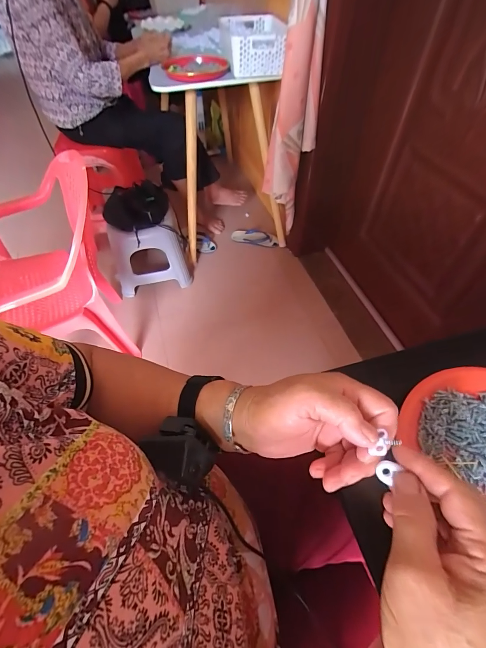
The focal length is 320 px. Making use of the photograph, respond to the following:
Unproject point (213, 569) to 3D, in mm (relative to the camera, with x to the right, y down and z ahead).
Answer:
(-23, 191, 257)

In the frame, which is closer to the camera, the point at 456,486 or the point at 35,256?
the point at 456,486

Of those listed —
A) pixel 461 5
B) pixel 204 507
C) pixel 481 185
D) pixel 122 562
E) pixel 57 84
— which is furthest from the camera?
pixel 57 84

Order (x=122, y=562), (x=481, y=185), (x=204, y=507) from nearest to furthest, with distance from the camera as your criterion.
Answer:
(x=122, y=562) < (x=204, y=507) < (x=481, y=185)

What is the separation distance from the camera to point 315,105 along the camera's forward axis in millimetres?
1033

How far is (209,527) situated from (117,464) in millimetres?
117

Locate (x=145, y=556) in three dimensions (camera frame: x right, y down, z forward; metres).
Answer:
(-0.058, 0.138, 0.196)

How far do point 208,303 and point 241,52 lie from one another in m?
0.92

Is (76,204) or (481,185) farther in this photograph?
(76,204)

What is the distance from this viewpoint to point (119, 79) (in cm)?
102.3

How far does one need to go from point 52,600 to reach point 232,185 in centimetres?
238.3

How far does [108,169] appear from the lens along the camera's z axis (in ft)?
4.64

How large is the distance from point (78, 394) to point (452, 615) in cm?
27.8

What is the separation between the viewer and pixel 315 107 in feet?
3.41

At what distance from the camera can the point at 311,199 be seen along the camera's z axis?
1.31 m

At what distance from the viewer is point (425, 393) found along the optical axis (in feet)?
1.03

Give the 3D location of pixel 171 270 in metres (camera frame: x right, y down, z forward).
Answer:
(-0.309, -0.230, 1.355)

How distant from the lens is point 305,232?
1.46 metres

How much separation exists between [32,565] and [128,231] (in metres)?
1.19

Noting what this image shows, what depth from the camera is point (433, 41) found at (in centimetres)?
72.2

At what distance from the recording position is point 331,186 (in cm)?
123.2

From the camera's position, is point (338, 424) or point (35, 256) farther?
point (35, 256)

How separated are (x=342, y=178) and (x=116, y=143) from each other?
37.08 inches
